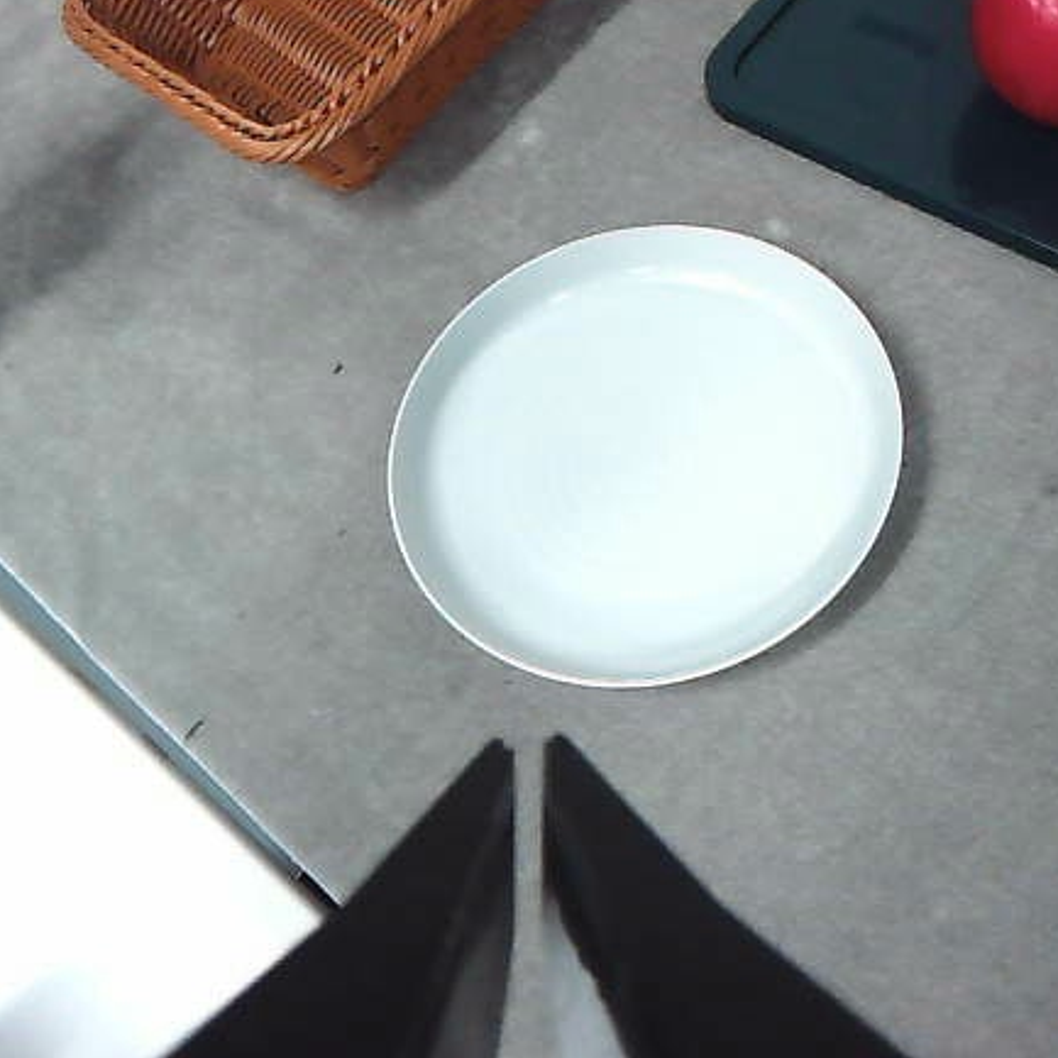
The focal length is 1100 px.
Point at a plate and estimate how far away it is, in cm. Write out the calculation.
Location: (646, 438)
Edges: (389, 456), (900, 456)
Span in the image = 900 - 389 = 511 px
True span ~ 18.5 cm
Distance = focal length * true span / span in the image = 1100 * 18.5 / 511 = 39.8 cm
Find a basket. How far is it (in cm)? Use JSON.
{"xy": [304, 42], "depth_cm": 54.8}
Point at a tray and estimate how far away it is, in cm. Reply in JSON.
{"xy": [849, 67], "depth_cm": 45.5}
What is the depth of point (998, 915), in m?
0.32
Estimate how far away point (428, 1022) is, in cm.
7.3
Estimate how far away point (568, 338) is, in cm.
43.7
